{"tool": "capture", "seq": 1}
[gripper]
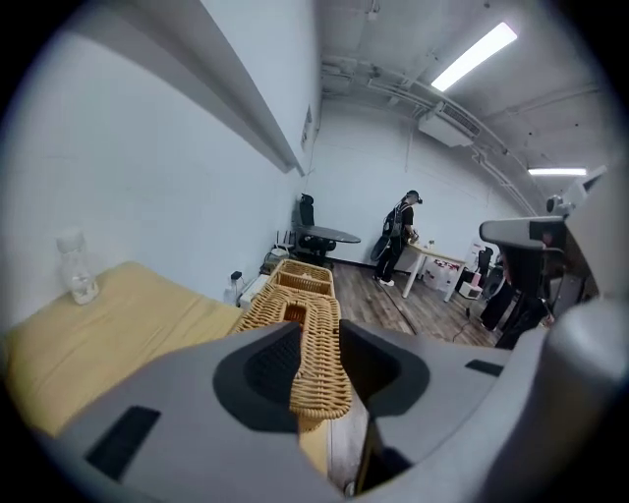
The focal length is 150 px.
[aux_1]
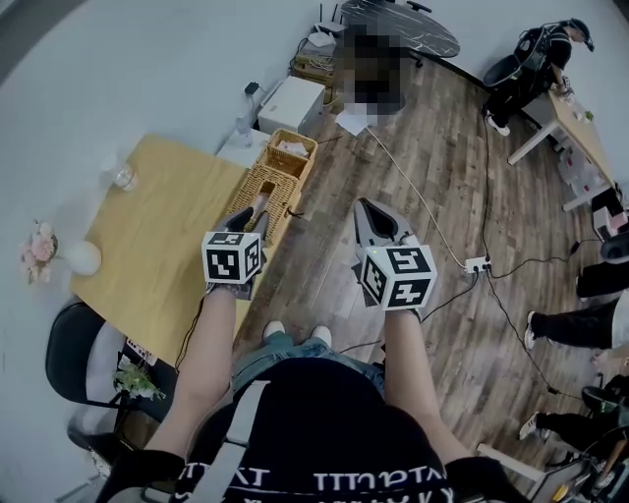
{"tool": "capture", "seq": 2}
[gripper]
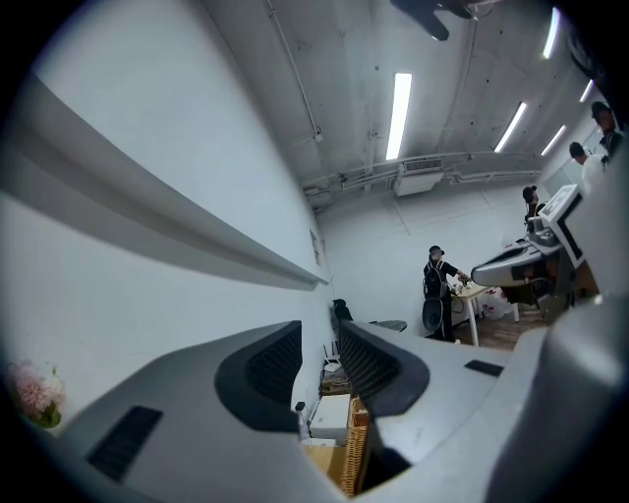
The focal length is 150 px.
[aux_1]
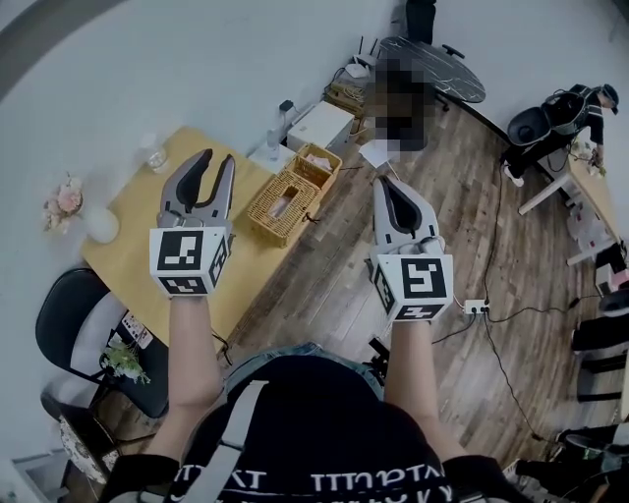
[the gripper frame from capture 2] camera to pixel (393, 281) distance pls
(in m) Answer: Around 2.52 m
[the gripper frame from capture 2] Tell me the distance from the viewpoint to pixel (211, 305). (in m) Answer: Around 0.50 m
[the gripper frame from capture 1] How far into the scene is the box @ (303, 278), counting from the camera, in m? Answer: Around 0.32 m
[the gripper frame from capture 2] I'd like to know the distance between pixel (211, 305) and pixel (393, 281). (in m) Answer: Around 2.76 m
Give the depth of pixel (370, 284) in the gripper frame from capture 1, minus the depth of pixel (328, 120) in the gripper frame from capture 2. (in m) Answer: 0.59 m
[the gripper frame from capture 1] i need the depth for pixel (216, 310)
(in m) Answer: Around 0.26 m
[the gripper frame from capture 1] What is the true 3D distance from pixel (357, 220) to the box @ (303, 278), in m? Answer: Around 2.53 m
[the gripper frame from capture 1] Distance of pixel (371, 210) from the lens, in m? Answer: Around 2.59 m
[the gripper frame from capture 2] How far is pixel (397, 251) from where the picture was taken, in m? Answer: Around 2.66 m
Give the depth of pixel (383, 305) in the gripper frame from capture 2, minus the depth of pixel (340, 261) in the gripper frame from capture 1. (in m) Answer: -0.43 m
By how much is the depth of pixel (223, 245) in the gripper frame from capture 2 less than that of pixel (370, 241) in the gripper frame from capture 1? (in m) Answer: 2.10 m
